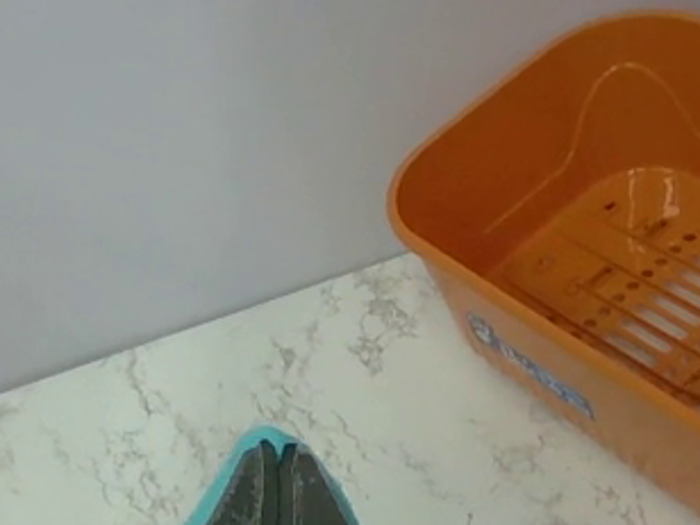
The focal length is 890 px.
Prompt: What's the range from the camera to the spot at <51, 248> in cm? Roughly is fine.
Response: Approx. 82 cm

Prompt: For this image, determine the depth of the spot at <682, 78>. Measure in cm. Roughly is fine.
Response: Approx. 72 cm

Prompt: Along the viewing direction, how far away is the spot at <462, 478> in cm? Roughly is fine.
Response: Approx. 67 cm

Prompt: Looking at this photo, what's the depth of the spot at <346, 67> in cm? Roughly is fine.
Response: Approx. 73 cm

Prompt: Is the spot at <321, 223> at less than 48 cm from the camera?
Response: No

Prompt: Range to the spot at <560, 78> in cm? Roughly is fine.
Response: Approx. 73 cm

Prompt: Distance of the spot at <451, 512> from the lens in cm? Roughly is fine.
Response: Approx. 65 cm

